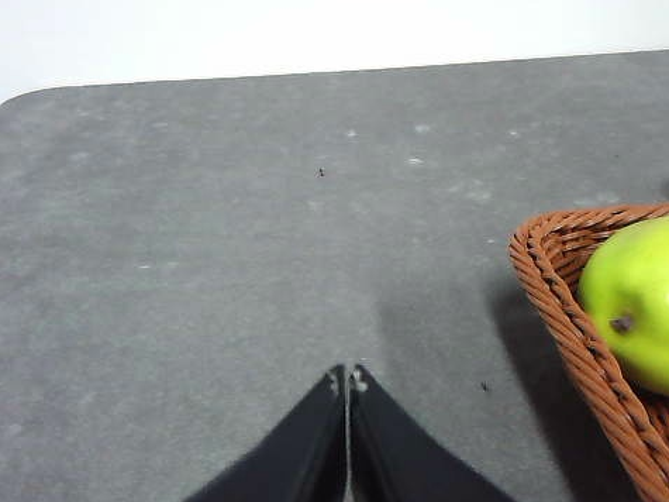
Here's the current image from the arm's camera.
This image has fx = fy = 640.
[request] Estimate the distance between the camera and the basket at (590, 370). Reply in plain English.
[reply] The depth is 21.3 centimeters.
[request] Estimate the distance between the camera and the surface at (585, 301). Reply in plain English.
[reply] The depth is 25.8 centimeters.
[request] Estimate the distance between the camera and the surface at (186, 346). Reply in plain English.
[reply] The depth is 33.5 centimeters.
